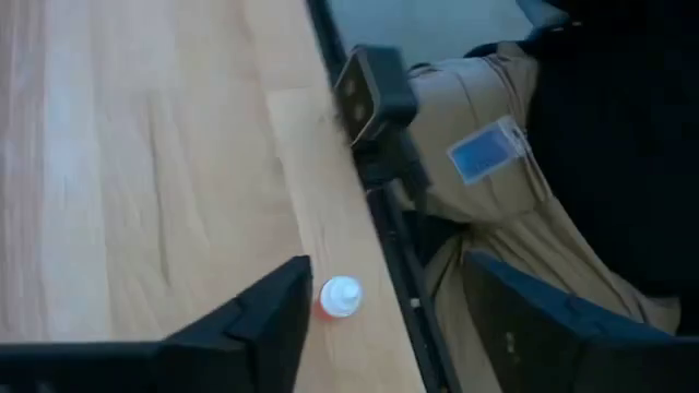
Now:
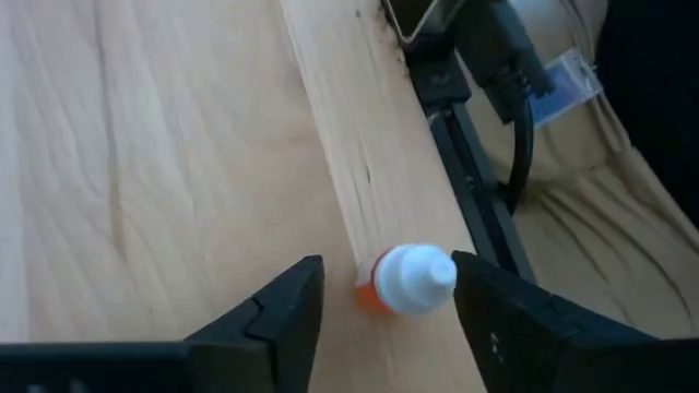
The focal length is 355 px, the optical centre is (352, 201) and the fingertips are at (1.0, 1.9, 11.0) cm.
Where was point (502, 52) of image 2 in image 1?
[404, 161]
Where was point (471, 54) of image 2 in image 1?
[388, 157]
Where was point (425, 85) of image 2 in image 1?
[365, 169]
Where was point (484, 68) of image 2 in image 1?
[395, 167]
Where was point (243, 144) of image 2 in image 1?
[242, 212]
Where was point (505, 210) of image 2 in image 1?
[413, 252]
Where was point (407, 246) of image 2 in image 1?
[337, 277]
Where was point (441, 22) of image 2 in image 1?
[371, 136]
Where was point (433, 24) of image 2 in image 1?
[366, 136]
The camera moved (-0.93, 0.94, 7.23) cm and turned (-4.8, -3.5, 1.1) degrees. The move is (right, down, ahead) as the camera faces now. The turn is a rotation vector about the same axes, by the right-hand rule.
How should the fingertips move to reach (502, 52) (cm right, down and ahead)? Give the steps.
Same point in image 1: (404, 161)
Lens distortion: small
Corrected for the turn = (404, 161) rotated by (4.8, 3.5, -1.1) degrees = (426, 129)
Shift in y = 129 - 52 = 77 px
Pixels from centre = 129 - 201 = -72 px
Depth = (focal length * move down - pixels from centre * move ahead) / shift = (355 * 0.94 - (-72) * 7.23) / 77 = (333.7 - (-520.56)) / 77 = 854.26 / 77 = 11.1 cm
Right of the camera = (x - centre x) * depth / focal length = (502 - 352) * 11.1 / 355 = 4.7 cm
Down from the camera = (y - centre y) * depth / focal length = (52 - 201) * 11.1 / 355 = -4.7 cm
From the fingertips = (right, down, depth) - fingertips = (4.7, -4.7, 11.1) - (1.0, 1.9, 11.0) = (3.7, -6.6, 0.1) cm
Is that point where the fingertips would close? no
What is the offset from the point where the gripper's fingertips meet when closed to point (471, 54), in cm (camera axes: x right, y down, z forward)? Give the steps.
Same point in image 1: (388, 157)
Lens distortion: small
Corrected for the turn = (388, 157) rotated by (4.8, 3.5, -1.1) degrees = (410, 125)
Shift in y = 125 - 54 = 71 px
Pixels from centre = 125 - 201 = -76 px
Depth = (focal length * move down - pixels from centre * move ahead) / shift = (355 * 0.94 - (-76) * 7.23) / 71 = (333.7 - (-549.48)) / 71 = 883.18 / 71 = 12.4 cm
Right of the camera = (x - centre x) * depth / focal length = (471 - 352) * 12.4 / 355 = 4.2 cm
Down from the camera = (y - centre y) * depth / focal length = (54 - 201) * 12.4 / 355 = -5.1 cm
From the fingertips = (right, down, depth) - fingertips = (4.2, -5.1, 12.4) - (1.0, 1.9, 11.0) = (3.2, -7.0, 1.4) cm
Is that point where the fingertips would close? no
